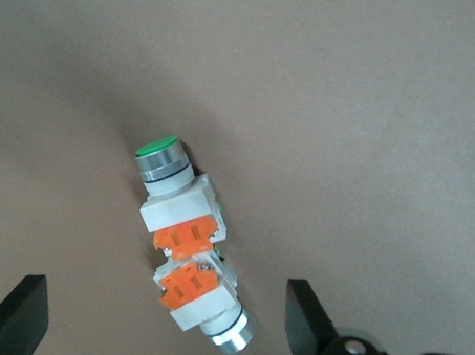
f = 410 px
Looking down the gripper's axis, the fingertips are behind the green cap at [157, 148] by 2.1 in.
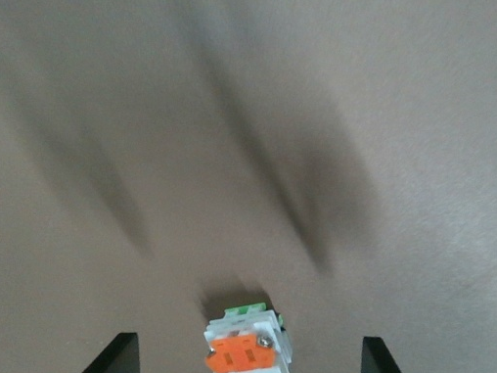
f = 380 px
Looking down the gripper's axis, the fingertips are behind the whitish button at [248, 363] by 0.9 in.
